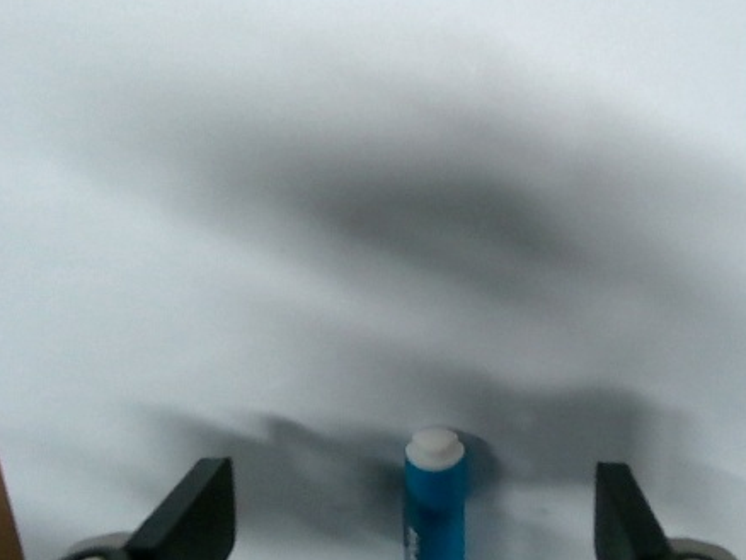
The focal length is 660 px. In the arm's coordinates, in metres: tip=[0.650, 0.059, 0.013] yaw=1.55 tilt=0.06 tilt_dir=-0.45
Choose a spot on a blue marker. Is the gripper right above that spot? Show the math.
Blue marker: at (431, 547)
Going straight down, the gripper lands at: (421, 477)
Error right in the picture ≈ 0.002 m
Error up in the picture ≈ -0.020 m
Picture right, in the arm's axes = (cos(yaw), sin(yaw)) = (cos(1.55), sin(1.55)) = (0.021, 1.000)
Picture up, in the arm's axes = (-sin(yaw), cos(yaw)) = (-1.000, 0.021)
Move = error right × picture right + error up × picture up = 0.002 × (0.021, 1.000) + (-0.020) × (-1.000, 0.021) = (0.020, 0.002) m
Target = tip + move = (0.650, 0.059) + (0.020, 0.002) = (0.670, 0.061) m
Distance to move = √(0.020² + 0.002²) = 0.02010 m
Lined up (within 0.02 m)? 0.02010 ≥ 0.02, so no
